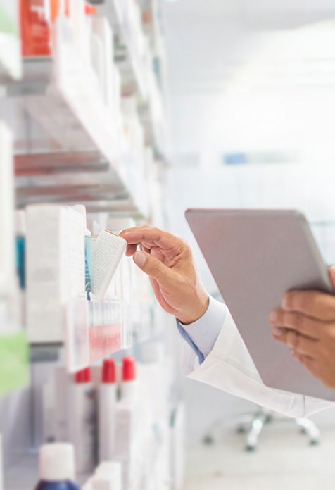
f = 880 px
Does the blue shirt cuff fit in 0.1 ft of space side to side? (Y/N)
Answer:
N
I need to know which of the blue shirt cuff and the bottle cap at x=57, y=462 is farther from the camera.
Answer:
blue shirt cuff
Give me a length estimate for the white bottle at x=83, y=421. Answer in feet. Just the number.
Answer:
0.5
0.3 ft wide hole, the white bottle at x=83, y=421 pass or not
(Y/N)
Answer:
Y
